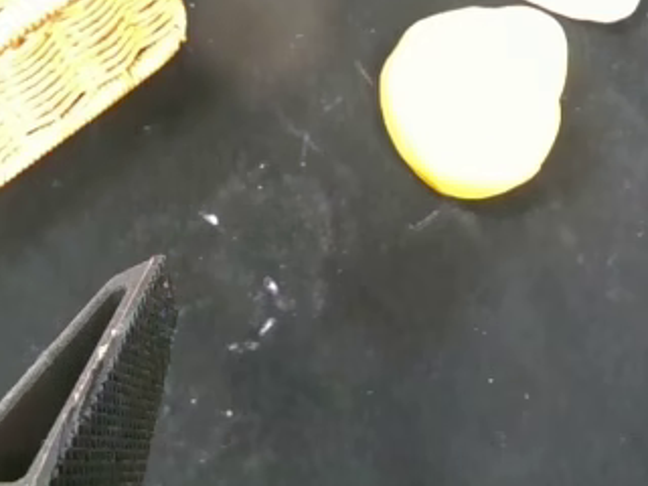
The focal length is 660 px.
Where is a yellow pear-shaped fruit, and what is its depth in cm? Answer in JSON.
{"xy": [472, 73], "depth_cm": 24.6}
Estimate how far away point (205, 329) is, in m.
0.25
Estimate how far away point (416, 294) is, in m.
0.26
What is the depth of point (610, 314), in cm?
26.8
